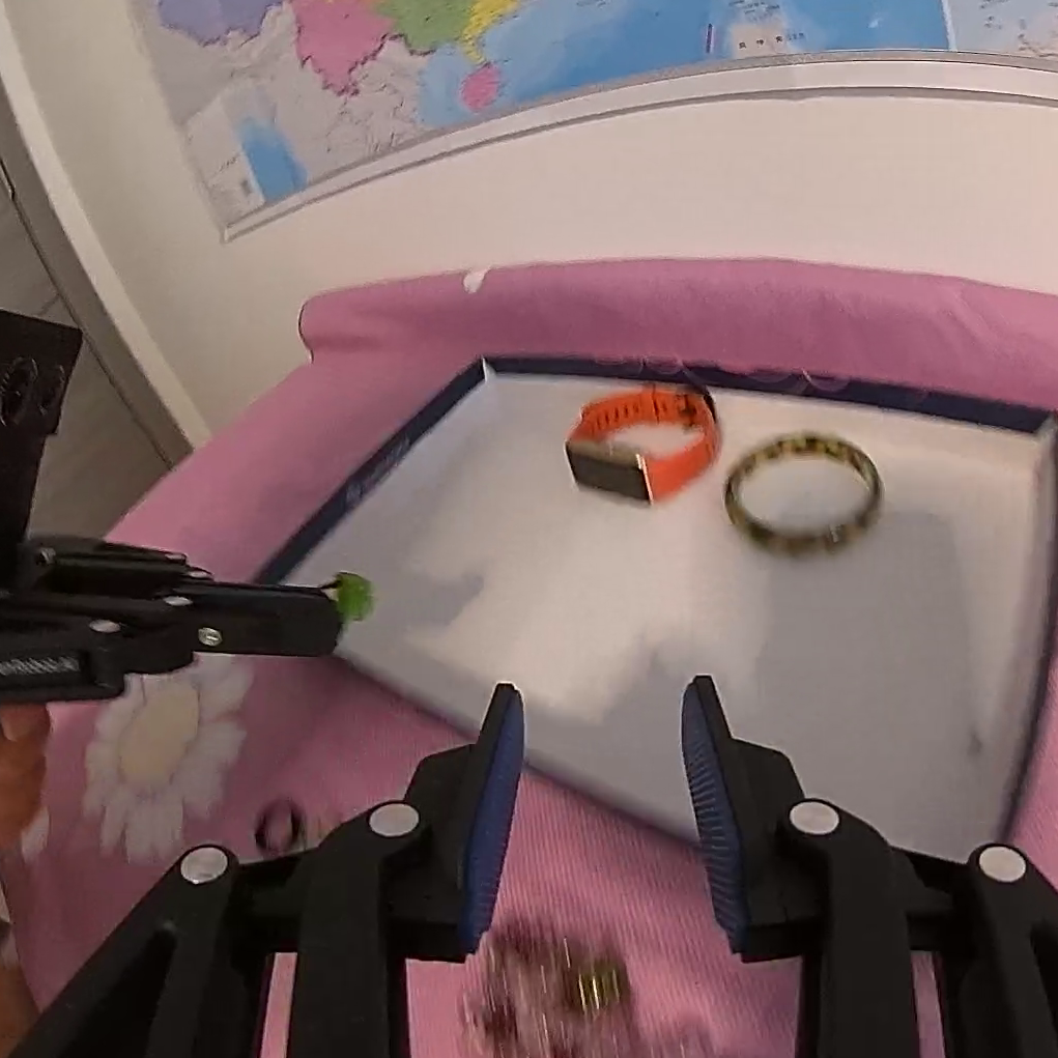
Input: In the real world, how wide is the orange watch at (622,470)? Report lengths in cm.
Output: Approx. 6.5 cm.
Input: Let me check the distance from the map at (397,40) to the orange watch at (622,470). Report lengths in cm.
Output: Approx. 35.3 cm.
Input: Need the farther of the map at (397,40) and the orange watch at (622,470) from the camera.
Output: The map.
